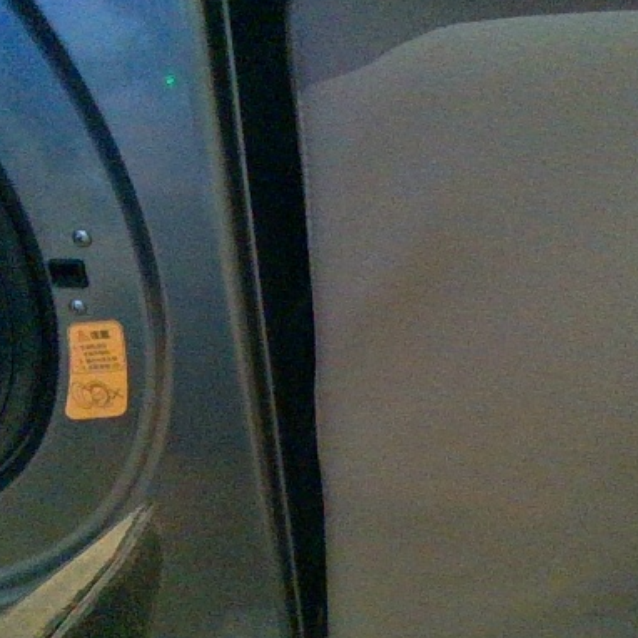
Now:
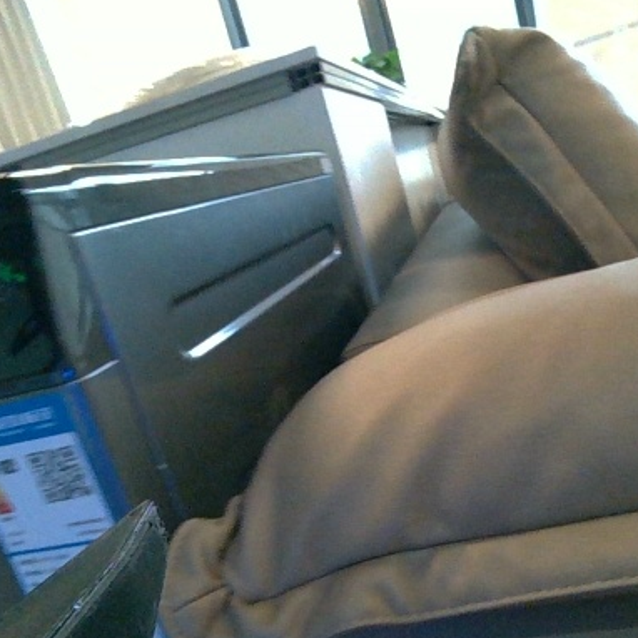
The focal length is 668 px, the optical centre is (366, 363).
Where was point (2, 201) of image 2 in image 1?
out of view
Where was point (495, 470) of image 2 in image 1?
out of view
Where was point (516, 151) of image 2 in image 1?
out of view
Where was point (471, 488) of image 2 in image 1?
out of view
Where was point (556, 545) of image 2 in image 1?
out of view
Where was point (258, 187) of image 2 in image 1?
out of view
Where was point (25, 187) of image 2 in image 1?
out of view
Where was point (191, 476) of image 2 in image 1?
out of view
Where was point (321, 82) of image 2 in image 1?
out of view
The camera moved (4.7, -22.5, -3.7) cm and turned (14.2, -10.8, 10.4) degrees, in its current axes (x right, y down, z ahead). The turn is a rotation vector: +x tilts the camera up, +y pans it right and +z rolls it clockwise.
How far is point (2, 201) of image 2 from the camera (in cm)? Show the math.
In image 1: out of view, so can't triangulate
Depth ~ 26.8 cm
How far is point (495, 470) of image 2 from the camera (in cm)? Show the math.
In image 1: out of view, so can't triangulate
Depth ~ 28.9 cm
